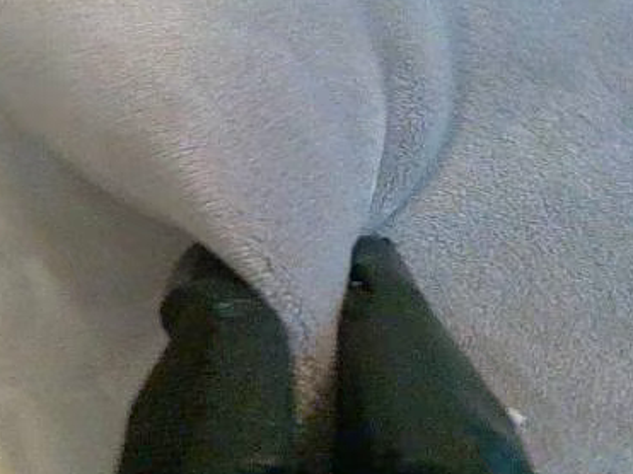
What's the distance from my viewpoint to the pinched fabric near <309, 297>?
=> approximately 0.072 metres
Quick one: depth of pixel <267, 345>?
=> approximately 0.066 metres
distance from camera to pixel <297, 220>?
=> approximately 0.074 metres
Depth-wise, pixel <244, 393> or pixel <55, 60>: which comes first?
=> pixel <244, 393>
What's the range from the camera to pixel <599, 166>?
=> approximately 0.108 metres
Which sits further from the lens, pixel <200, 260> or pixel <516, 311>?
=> pixel <516, 311>
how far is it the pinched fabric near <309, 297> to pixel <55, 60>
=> approximately 0.046 metres
